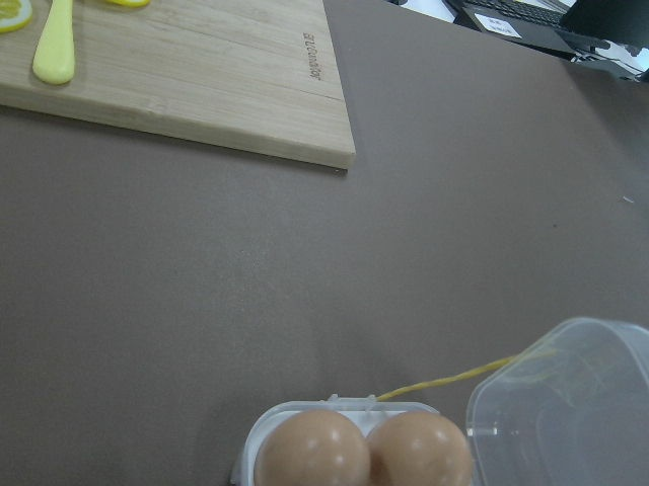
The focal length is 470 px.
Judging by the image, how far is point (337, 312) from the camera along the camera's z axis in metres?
0.281

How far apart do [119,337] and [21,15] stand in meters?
0.233

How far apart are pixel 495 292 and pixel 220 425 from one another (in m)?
0.216

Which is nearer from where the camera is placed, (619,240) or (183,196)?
(183,196)

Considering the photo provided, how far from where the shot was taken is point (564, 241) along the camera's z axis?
41.1 centimetres

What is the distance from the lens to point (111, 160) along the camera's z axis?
0.944 ft

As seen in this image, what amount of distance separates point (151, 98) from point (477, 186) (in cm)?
27.1

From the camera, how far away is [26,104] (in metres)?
0.283

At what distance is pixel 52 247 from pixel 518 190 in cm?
37.5

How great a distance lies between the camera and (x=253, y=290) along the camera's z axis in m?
0.269

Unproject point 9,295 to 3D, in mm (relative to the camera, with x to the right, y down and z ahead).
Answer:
(-148, 23, 220)

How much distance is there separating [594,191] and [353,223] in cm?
30.3

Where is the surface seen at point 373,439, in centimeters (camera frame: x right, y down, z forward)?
(2.0, 7.8, 19.0)

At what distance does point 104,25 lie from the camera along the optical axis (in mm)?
337

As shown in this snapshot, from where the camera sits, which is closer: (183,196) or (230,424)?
(230,424)

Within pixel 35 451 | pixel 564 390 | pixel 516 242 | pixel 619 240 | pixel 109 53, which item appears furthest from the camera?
pixel 619 240

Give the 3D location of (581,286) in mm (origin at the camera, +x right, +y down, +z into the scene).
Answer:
(208, 33, 382)

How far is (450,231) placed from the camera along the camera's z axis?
36.4cm

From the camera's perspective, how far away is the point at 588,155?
532mm

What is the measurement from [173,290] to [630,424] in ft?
0.789

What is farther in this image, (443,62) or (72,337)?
(443,62)

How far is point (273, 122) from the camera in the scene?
1.116ft

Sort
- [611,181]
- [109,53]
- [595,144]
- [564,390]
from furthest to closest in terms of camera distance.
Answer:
[595,144], [611,181], [109,53], [564,390]
